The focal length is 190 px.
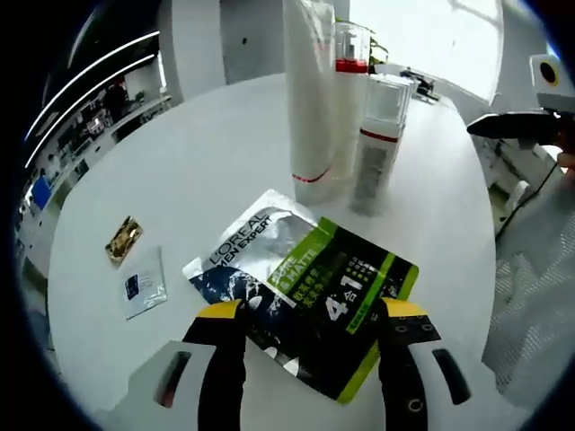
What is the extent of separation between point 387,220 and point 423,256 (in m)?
0.049

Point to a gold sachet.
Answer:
(124, 240)

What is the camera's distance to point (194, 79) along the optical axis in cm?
159.3

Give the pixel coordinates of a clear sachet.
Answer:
(144, 284)

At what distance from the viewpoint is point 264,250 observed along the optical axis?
0.484 ft

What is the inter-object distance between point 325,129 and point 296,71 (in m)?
0.049

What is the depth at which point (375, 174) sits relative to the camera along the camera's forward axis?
0.133 metres

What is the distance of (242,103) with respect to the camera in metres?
0.457

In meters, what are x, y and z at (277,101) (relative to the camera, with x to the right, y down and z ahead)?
(-0.077, -0.321, 0.437)

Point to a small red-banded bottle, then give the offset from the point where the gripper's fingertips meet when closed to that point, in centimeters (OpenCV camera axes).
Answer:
[379, 144], offset (5.2, -10.2, -1.0)

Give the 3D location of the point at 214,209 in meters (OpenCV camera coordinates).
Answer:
(-0.095, -0.012, 0.182)

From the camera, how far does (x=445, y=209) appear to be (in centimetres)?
17.9

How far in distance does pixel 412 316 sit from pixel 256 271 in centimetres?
10.9

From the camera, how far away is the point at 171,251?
14.8 cm

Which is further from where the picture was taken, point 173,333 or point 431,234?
point 431,234

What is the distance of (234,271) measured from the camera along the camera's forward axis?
13.5cm

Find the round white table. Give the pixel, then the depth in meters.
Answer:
(207,162), 0.245 meters

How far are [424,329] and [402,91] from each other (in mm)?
138

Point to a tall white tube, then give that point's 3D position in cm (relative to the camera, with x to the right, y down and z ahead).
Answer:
[310,99], at (0.3, -7.7, 10.3)

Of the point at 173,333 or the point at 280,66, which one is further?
the point at 280,66

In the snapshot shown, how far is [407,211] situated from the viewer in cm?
17.7

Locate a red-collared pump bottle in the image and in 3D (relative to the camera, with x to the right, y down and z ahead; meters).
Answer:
(350, 86), at (0.037, -0.110, 0.125)
